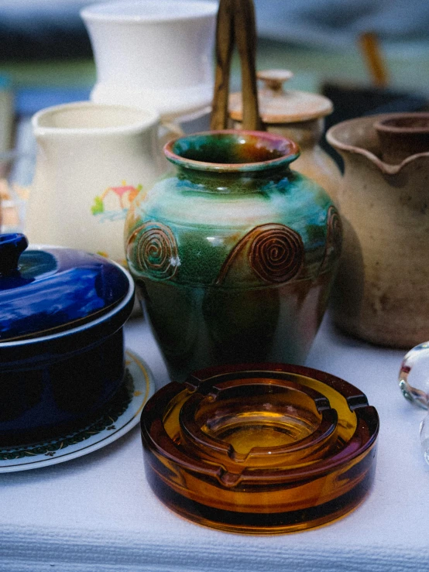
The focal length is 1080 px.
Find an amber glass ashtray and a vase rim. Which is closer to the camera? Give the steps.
Amber glass ashtray: at (259, 447), depth ≈ 68.4 cm
Vase rim: at (241, 137), depth ≈ 82.3 cm
Comparison: 68.4 < 82.3
Closer to the camera: amber glass ashtray
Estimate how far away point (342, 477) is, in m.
0.675
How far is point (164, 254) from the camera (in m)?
0.764
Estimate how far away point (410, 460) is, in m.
0.744
